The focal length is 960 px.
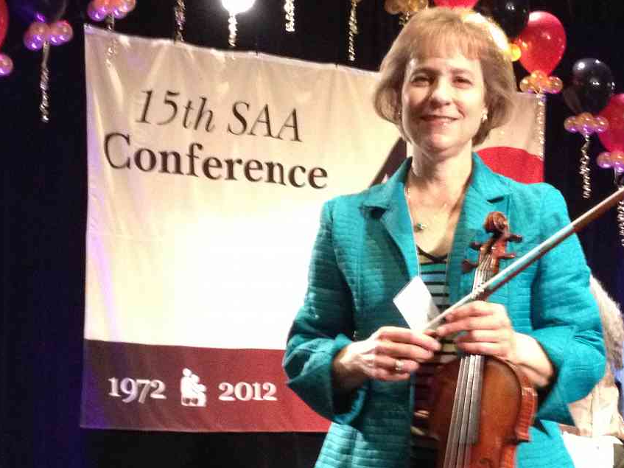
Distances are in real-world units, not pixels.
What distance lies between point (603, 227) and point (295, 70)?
2098 millimetres

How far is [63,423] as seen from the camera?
402cm

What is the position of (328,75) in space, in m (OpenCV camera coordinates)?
(0.08, -0.73, 4.41)

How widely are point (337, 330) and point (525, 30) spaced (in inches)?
119

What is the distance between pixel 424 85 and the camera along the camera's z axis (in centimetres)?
154

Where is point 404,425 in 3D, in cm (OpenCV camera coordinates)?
(13, 27, 137)

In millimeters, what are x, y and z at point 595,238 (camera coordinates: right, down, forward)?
(1574, 25, 5338)

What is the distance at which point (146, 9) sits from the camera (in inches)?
171

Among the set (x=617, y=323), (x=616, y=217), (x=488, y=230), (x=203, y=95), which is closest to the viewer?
(x=488, y=230)

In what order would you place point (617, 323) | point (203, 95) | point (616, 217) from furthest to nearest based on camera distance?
point (616, 217)
point (203, 95)
point (617, 323)

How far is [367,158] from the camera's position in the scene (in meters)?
4.40

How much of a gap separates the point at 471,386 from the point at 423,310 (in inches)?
5.6

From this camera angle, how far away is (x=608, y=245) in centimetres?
538

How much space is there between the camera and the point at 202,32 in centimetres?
441

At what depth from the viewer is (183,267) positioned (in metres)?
4.05

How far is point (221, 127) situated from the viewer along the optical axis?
4.19 meters

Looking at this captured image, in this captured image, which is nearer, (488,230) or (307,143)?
(488,230)

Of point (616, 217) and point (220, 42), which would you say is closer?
point (220, 42)

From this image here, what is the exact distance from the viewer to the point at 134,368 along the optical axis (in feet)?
12.9

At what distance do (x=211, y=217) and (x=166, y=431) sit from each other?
929 millimetres

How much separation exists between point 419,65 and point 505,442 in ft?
2.06

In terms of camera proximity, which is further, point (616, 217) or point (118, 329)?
point (616, 217)

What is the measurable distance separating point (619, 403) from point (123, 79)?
250 centimetres
